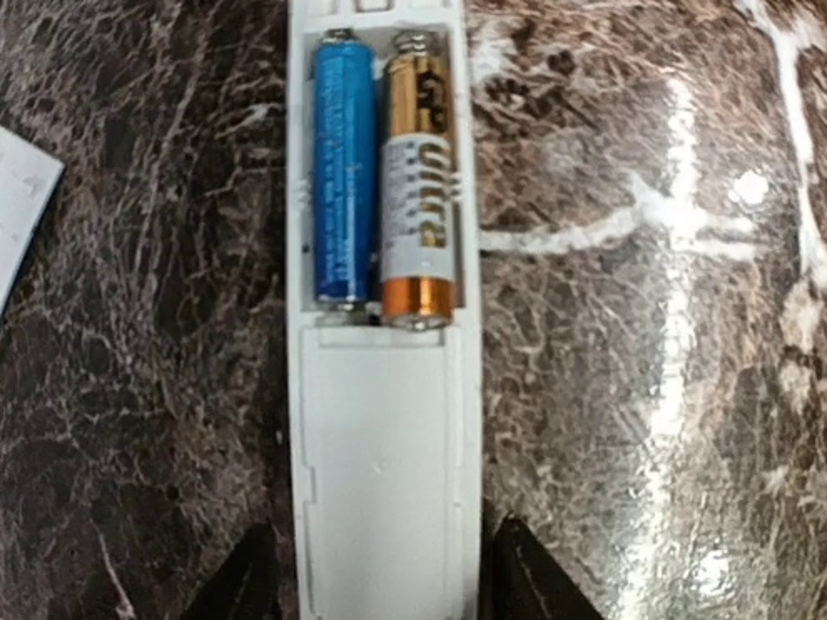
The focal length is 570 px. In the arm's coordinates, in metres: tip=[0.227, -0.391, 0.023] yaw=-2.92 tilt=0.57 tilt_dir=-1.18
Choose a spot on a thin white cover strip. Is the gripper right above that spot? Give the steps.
Thin white cover strip: at (10, 182)
Spot straight below the gripper: (387, 548)
Offset right in the picture ≈ -0.089 m
Offset up in the picture ≈ 0.073 m
Picture right, in the arm's axes = (cos(yaw), sin(yaw)) = (cos(-2.92), sin(-2.92)) = (-0.976, -0.220)
Picture up, in the arm's axes = (-sin(yaw), cos(yaw)) = (0.220, -0.976)
Move = offset right × picture right + offset up × picture up = -0.089 × (-0.976, -0.220) + 0.073 × (0.220, -0.976) = (0.103, -0.052) m
Target = tip + move = (0.227, -0.391) + (0.103, -0.052) = (0.330, -0.443) m
Distance to move = √(0.103² + (-0.052)²) = 0.115 m
Lined up (within 0.02 m)? 0.115 ≥ 0.02, so no
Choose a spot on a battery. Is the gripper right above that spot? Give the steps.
Battery: at (418, 116)
Spot straight below the gripper: (387, 548)
Offset right in the picture ≈ 0.008 m
Offset up in the picture ≈ 0.071 m
Picture right, in the arm's axes = (cos(yaw), sin(yaw)) = (cos(-2.92), sin(-2.92)) = (-0.976, -0.220)
Picture up, in the arm's axes = (-sin(yaw), cos(yaw)) = (0.220, -0.976)
Move = offset right × picture right + offset up × picture up = 0.008 × (-0.976, -0.220) + 0.071 × (0.220, -0.976) = (0.008, -0.071) m
Target = tip + move = (0.227, -0.391) + (0.008, -0.071) = (0.235, -0.462) m
Distance to move = √(0.008² + (-0.071)²) = 0.071 m
Lined up (within 0.02 m)? 0.071 ≥ 0.02, so no
